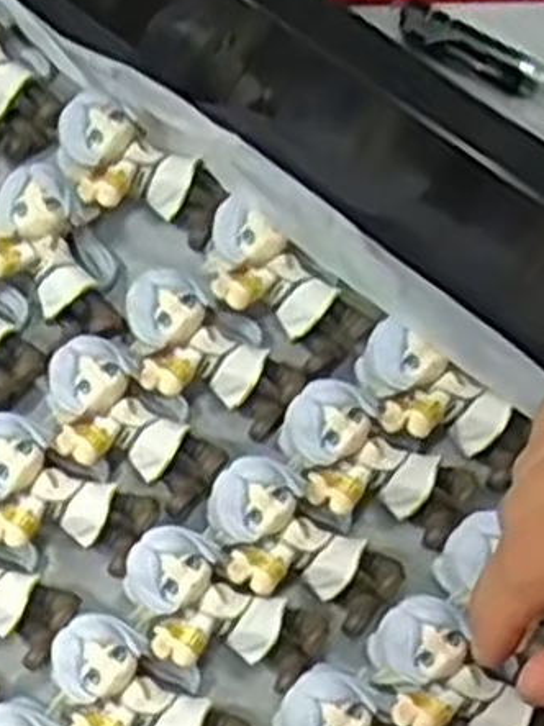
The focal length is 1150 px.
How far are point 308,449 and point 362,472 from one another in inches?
0.71

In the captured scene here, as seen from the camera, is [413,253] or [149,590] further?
[413,253]

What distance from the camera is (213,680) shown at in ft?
1.15

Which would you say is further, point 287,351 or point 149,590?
point 287,351

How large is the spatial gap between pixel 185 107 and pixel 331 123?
0.157ft

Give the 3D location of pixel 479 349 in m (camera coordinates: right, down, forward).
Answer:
(0.065, -0.003, 0.375)

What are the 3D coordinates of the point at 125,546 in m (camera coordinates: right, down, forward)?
(-0.045, 0.057, 0.353)

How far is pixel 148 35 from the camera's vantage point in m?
0.41

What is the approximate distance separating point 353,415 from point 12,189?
13.3cm

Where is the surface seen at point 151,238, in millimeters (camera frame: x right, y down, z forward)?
(-42, -42, 404)

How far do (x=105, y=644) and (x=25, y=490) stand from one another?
0.06m

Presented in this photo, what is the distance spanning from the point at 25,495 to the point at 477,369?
0.15m

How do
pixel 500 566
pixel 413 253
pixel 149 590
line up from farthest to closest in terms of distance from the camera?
pixel 413 253
pixel 149 590
pixel 500 566

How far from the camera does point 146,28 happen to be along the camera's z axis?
0.41 m

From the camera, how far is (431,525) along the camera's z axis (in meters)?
0.37

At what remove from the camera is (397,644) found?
0.34m

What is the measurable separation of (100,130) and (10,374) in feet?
0.28

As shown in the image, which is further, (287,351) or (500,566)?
(287,351)

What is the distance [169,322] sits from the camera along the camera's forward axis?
0.37m

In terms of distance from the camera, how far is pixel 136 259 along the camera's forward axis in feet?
1.34

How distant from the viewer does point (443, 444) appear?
14.95 inches

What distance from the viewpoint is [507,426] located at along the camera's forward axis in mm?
371

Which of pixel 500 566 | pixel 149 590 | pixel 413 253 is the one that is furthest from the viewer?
pixel 413 253
